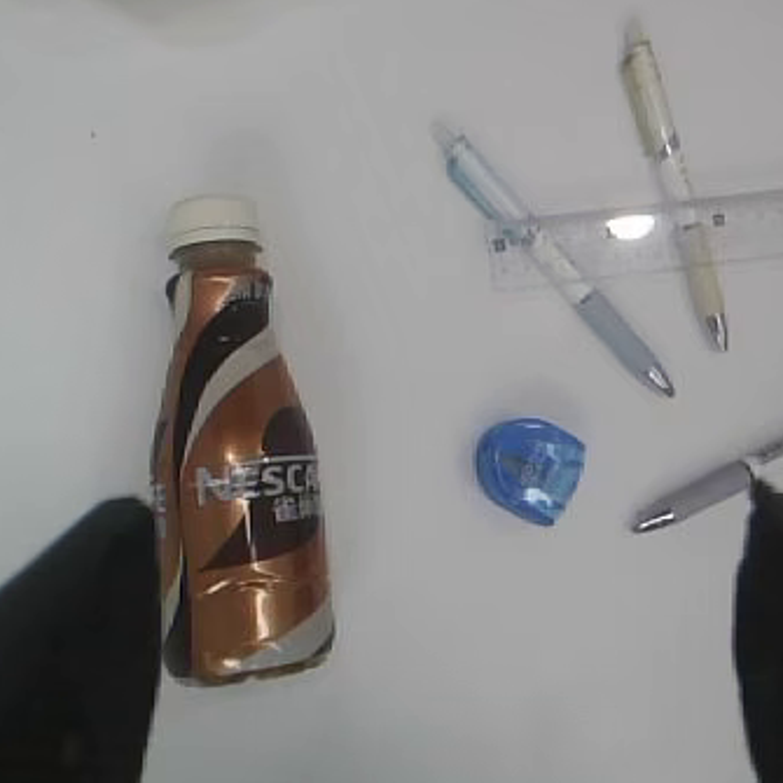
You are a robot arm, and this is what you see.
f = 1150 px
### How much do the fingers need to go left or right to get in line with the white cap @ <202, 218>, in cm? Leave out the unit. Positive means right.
-8.4

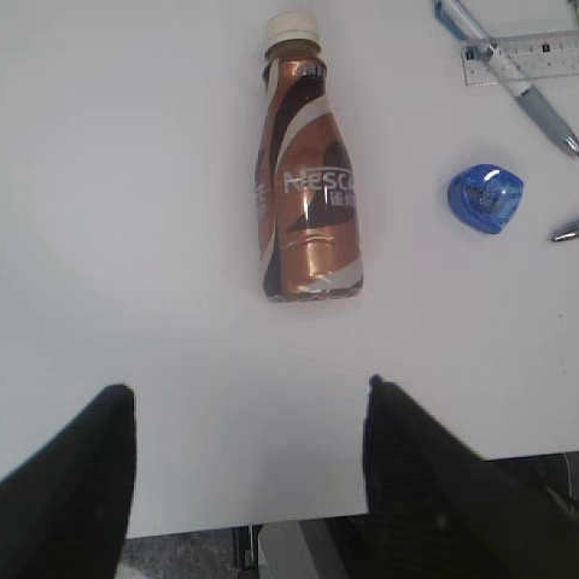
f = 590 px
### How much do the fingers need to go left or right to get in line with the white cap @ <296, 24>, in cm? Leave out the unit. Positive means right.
2.8

